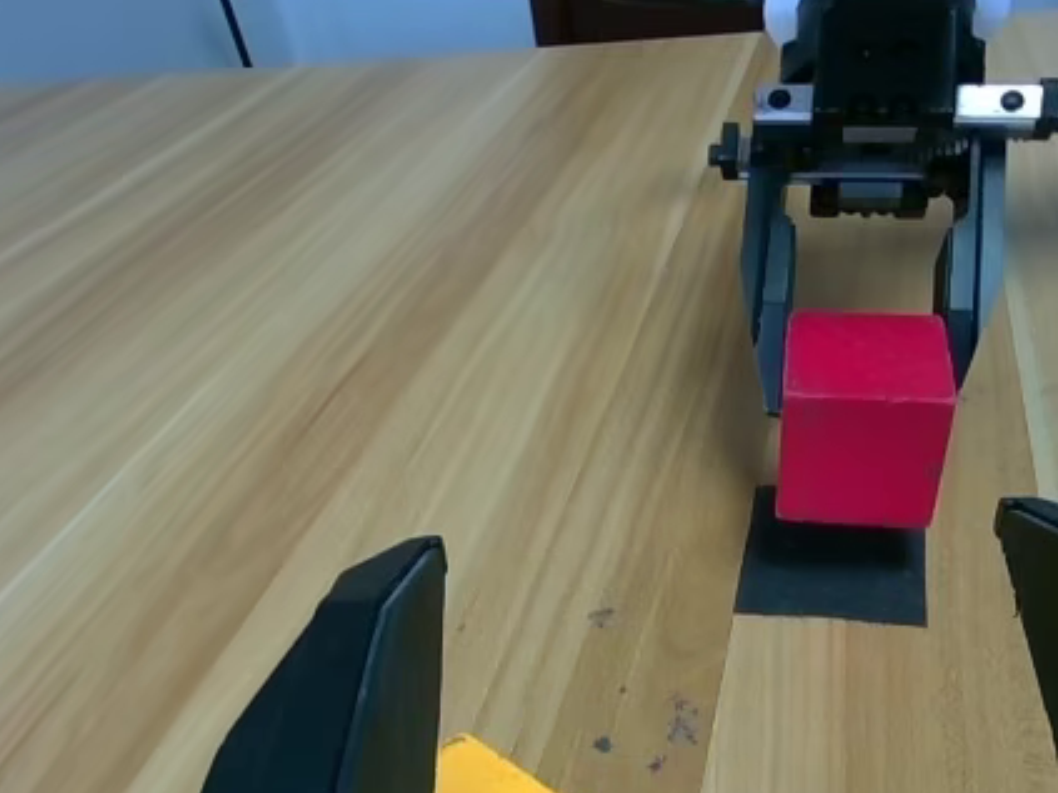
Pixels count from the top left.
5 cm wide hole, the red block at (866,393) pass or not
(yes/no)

yes

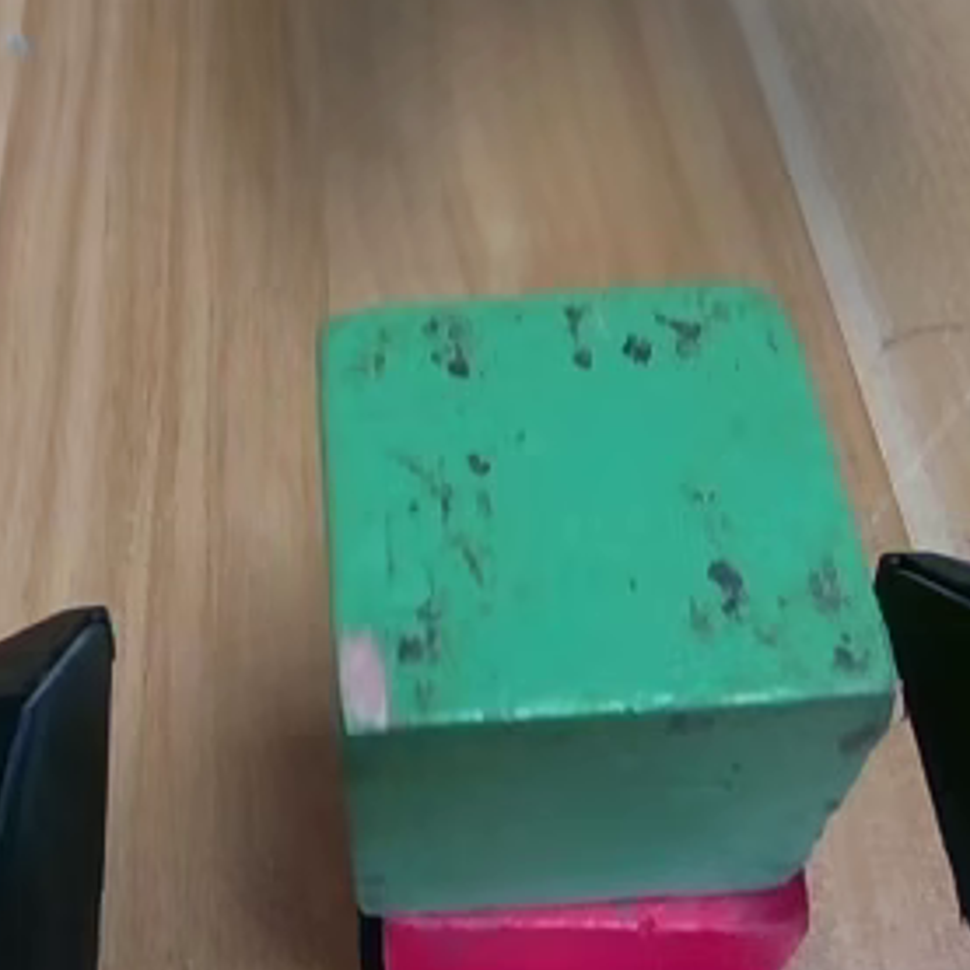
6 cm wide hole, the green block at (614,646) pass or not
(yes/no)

yes

